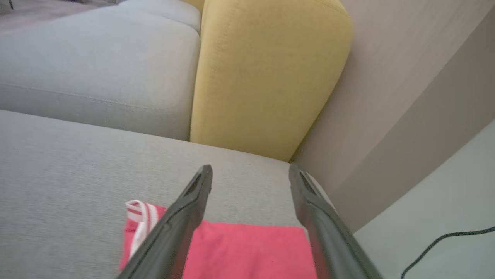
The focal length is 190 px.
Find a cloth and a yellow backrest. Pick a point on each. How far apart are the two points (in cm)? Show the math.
Cloth: pixel (236, 251), depth ≈ 19.6 cm
Yellow backrest: pixel (275, 42), depth ≈ 35.5 cm
Gap across the image ≈ 31.8 cm
Depth gap = 35.5 - 19.6 = 15.9 cm
Total distance = √(gap across the image² + depth gap²) = √(31.8² + 15.9²) = 35.6 cm
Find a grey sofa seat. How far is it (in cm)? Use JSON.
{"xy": [98, 67], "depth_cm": 47.5}
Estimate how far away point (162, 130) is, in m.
0.503
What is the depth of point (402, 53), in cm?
32.5
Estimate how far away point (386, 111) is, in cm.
34.6
